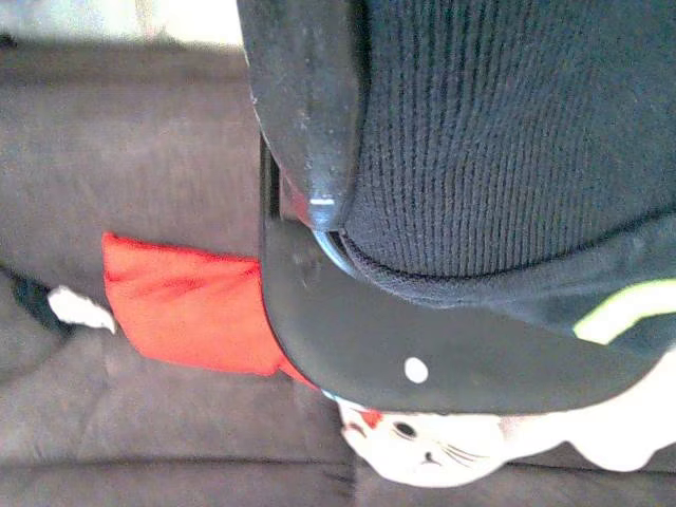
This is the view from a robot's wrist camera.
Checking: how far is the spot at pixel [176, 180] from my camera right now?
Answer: 63.1 cm
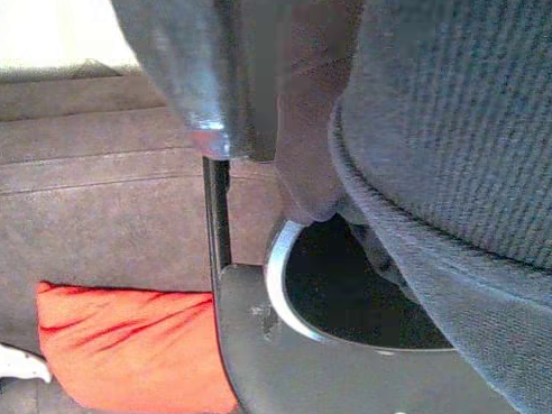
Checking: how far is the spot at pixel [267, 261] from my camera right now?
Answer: 23.7 cm
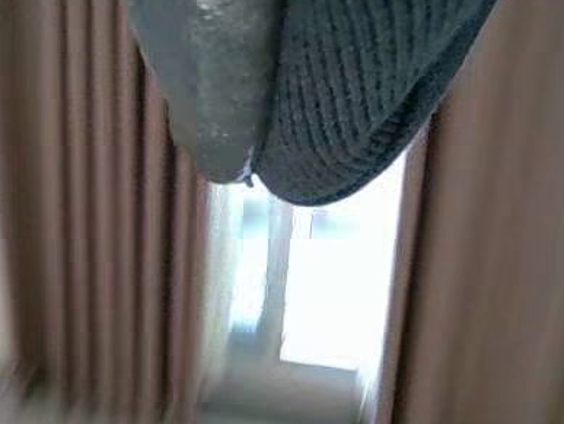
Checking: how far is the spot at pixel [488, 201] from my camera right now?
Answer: 113.7 cm
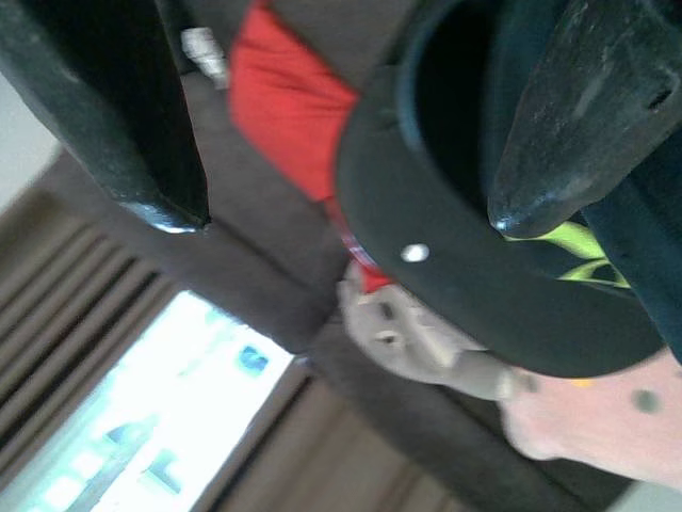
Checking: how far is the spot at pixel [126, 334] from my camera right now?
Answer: 129.2 cm
